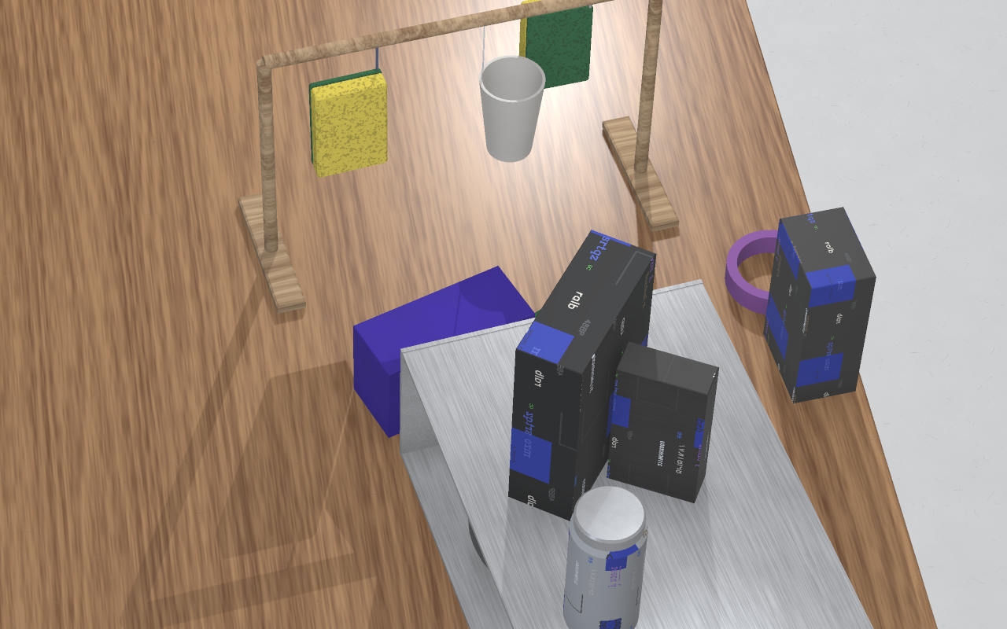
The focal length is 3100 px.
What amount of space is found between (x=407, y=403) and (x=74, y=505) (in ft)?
1.103

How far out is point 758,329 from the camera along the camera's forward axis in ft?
10.364

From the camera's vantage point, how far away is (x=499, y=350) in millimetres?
2924

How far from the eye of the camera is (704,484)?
2.826 metres

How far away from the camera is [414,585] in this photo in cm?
293.7

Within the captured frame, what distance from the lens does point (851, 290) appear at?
2.983 m

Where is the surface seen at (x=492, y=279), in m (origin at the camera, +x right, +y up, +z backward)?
(-0.010, 0.035, -3.063)

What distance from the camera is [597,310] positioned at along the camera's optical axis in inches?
105.64

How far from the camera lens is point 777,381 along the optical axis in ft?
10.219

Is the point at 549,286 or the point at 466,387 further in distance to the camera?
the point at 549,286

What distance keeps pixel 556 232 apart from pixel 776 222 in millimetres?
232

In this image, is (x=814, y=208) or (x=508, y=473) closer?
(x=508, y=473)

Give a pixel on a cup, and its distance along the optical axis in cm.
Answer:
(510, 105), 306.8 cm

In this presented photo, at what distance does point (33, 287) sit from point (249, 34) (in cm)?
42.6

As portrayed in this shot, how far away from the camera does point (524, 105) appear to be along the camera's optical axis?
120.91 inches

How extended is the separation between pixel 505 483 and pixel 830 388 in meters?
0.431

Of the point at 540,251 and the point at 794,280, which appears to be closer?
the point at 794,280

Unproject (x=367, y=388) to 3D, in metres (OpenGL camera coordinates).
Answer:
(-0.134, -0.072, -3.053)
